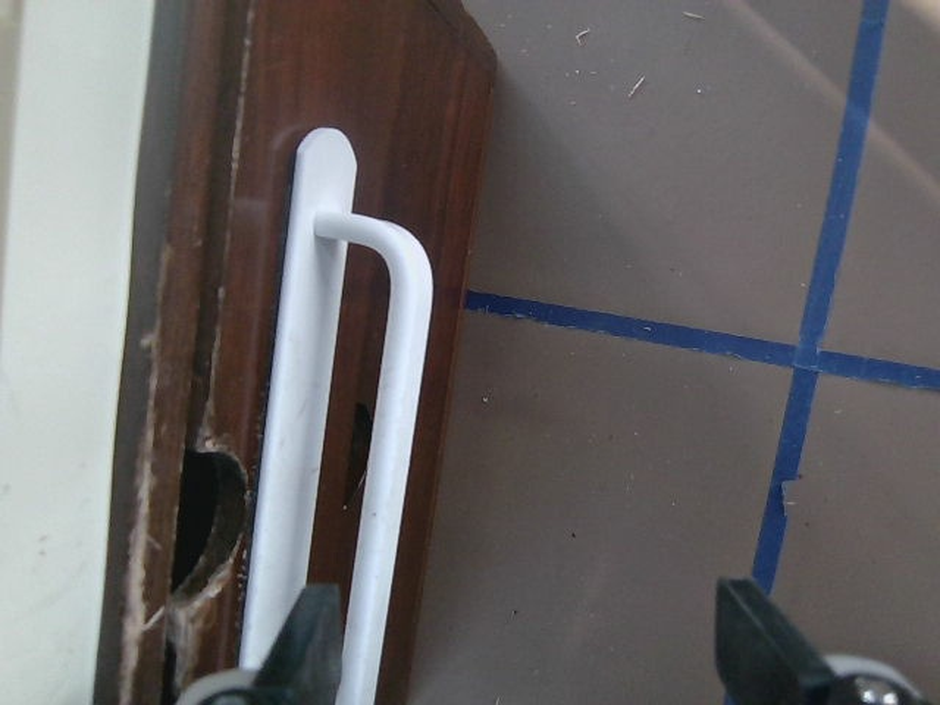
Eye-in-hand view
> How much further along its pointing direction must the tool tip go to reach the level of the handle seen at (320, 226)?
3.6 cm
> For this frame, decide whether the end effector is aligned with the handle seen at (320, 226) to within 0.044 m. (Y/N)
N
